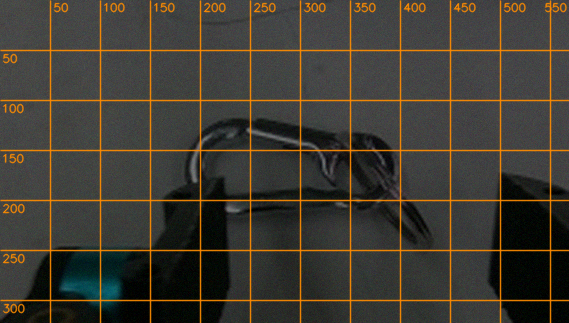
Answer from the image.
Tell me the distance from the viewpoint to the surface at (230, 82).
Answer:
About 13.6 cm from the camera.
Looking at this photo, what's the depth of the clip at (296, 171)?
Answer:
I'd estimate 12.9 cm.
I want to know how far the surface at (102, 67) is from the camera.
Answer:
Somewhere near 14.0 cm.
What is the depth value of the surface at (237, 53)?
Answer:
The surface at (237, 53) sits about 13.8 cm away.
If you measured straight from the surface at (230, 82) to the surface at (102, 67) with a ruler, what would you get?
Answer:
Best guess: 3.3 cm.
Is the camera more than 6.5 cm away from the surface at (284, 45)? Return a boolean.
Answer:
True
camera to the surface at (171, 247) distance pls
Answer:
It's roughly 7.4 cm from the lens.
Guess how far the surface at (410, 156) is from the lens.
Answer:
It's 12.8 cm away.
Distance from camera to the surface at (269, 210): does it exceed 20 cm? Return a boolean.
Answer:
False
